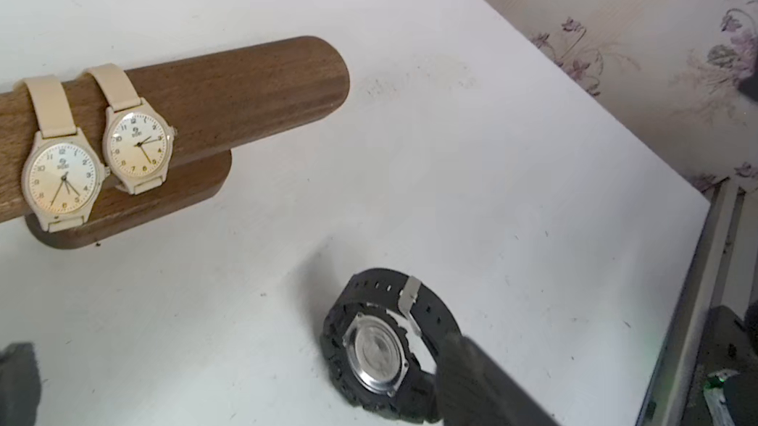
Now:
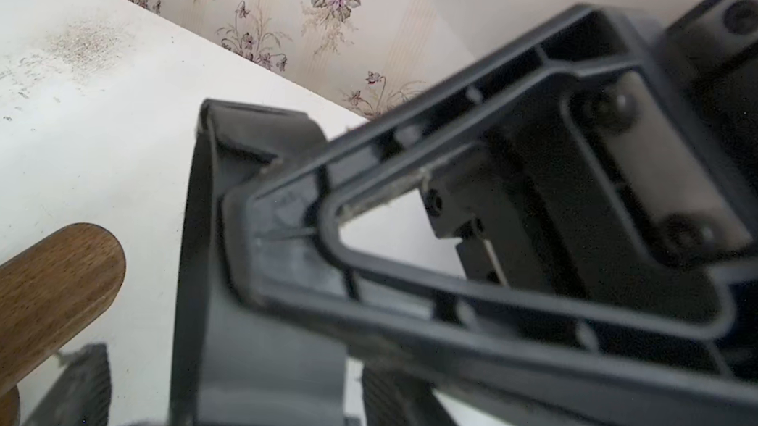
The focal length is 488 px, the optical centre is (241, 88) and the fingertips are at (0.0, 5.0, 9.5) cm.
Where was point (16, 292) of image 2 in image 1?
[269, 70]
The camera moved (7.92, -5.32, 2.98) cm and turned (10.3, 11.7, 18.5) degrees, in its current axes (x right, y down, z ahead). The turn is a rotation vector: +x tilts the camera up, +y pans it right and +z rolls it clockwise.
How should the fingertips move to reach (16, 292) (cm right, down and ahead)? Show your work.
In image 1: (269, 70)
Lens distortion: small
With the camera's turn undone = (269, 70) rotated by (-10.3, -11.7, -18.5) degrees = (177, 165)
Disparity in x = 177 - 16 = 161 px
Pixels from centre = 177 - 241 = -64 px
Depth = (focal length · move right - pixels from centre · move ahead) / disparity = (488 · 7.92 - (-64) · 2.98) / 161 = (3864.96 - (-190.72)) / 161 = 4055.68 / 161 = 25.2 cm
Right of the camera ≈ -11.6 cm
Down from the camera ≈ 9.8 cm
Offset = (right, down, depth) - fingertips = (-11.6, 9.8, 25.2) - (0.0, 5.0, 9.5) = (-11.6, 4.8, 15.7) cm
Between the fingers? no
